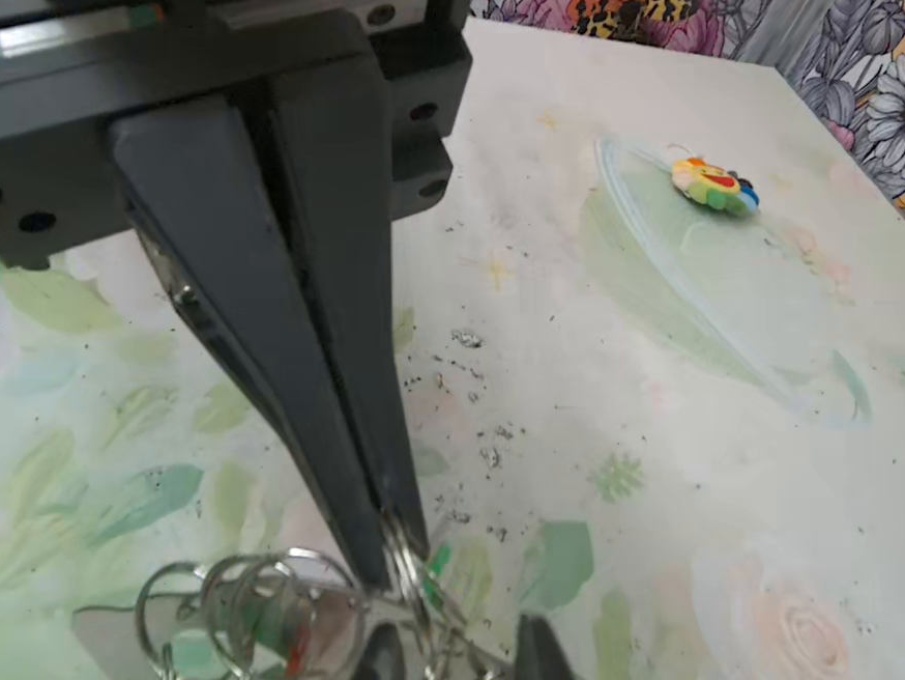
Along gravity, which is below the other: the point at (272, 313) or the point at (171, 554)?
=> point at (171, 554)
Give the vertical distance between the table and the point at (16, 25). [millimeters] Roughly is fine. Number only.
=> 226
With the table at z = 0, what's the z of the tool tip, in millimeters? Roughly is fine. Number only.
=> 198
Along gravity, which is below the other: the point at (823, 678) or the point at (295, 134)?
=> point at (823, 678)
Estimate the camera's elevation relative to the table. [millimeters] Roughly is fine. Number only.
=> 297
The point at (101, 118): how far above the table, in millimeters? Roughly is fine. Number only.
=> 223
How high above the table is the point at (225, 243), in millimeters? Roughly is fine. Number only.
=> 214
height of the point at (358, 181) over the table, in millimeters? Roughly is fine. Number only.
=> 220
